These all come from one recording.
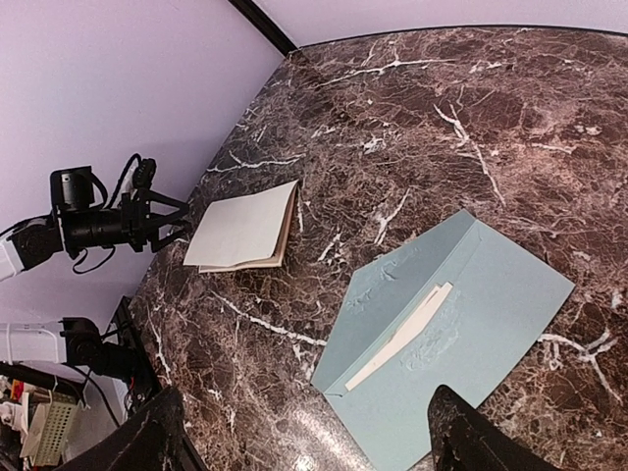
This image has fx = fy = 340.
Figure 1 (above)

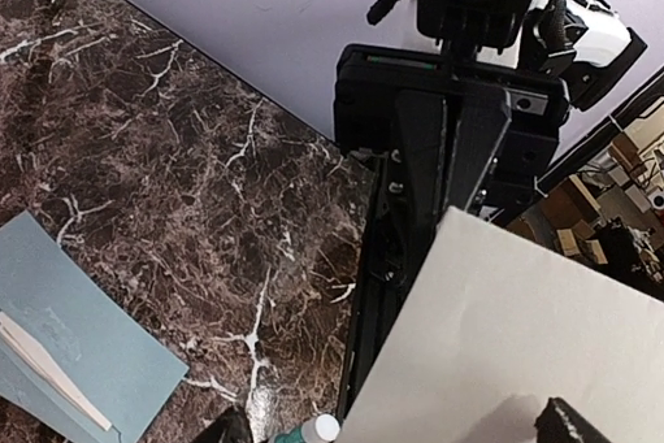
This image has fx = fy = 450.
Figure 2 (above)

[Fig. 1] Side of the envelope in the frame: right.
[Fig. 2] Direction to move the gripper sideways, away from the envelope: right.
